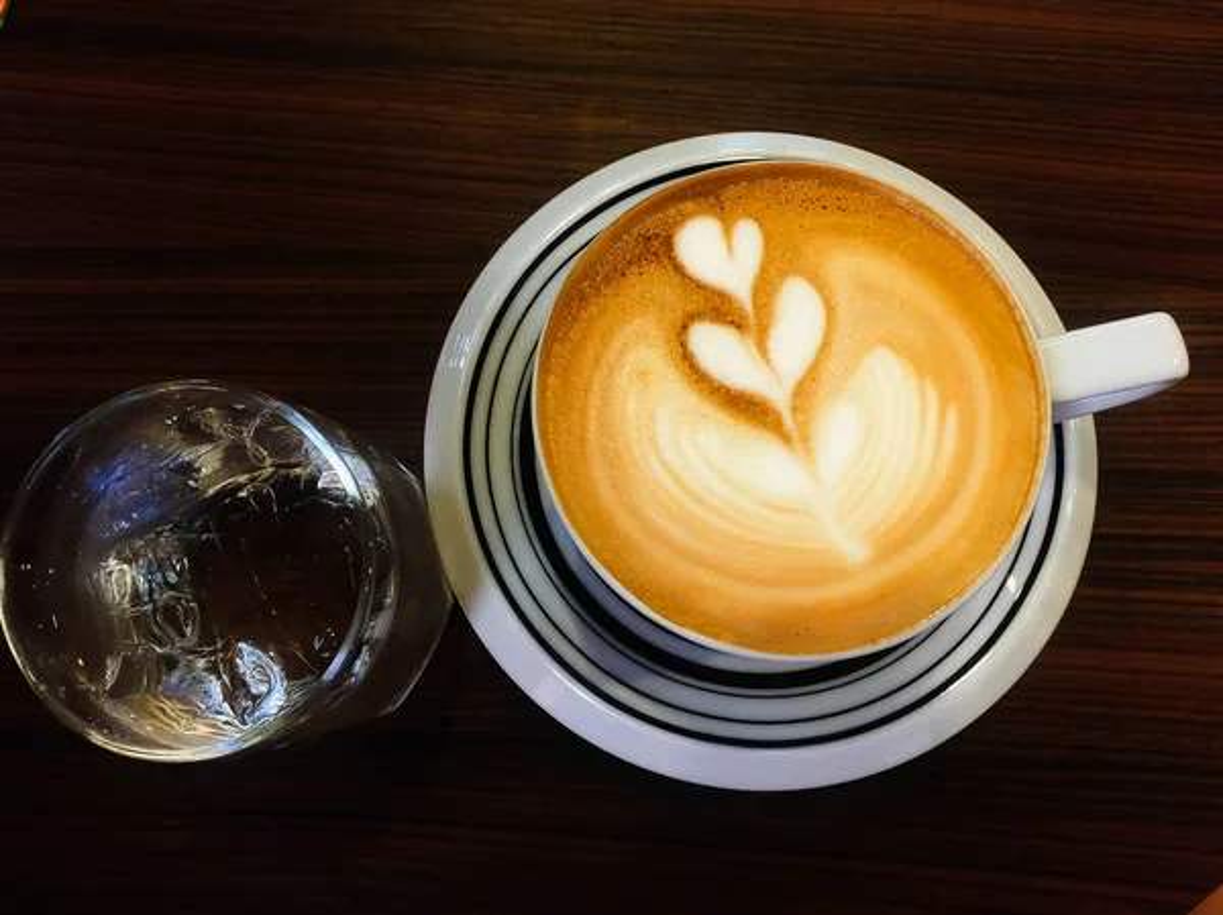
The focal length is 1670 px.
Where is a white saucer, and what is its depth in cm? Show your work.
Pixel: (677, 679)
Edge pixels: (439, 361), (959, 728)
Size in the image = √((959 − 439)² + (728 − 361)²) = 636 px
Actual size ≈ 13.6 cm
Distance from the camera = focal length × actual size / size in the image = 1670 × 13.6 / 636 = 35.7 cm
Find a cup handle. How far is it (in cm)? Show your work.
Pixel: (1111, 363)
Edge pixels: (1048, 382), (1183, 343)
Size in the image = √((1183 − 1048)² + (382 − 343)²) = 141 px
Actual size ≈ 2.8 cm
Distance from the camera = focal length × actual size / size in the image = 1670 × 2.8 / 141 = 33.2 cm
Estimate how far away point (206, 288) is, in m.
0.38
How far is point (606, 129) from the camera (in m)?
0.39
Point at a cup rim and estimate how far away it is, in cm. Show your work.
Pixel: (901, 182)
Edge pixels: (755, 659), (869, 153)
Size in the image = √((869 − 755)² + (659 − 153)²) = 519 px
Actual size ≈ 11.8 cm
Distance from the camera = focal length × actual size / size in the image = 1670 × 11.8 / 519 = 38.0 cm
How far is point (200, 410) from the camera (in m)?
0.36
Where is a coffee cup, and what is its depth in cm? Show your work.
Pixel: (808, 404)
Edge pixels: (539, 471), (1168, 318)
Size in the image = √((1168 − 539)² + (471 − 318)²) = 647 px
Actual size ≈ 13.2 cm
Distance from the camera = focal length × actual size / size in the image = 1670 × 13.2 / 647 = 34.1 cm
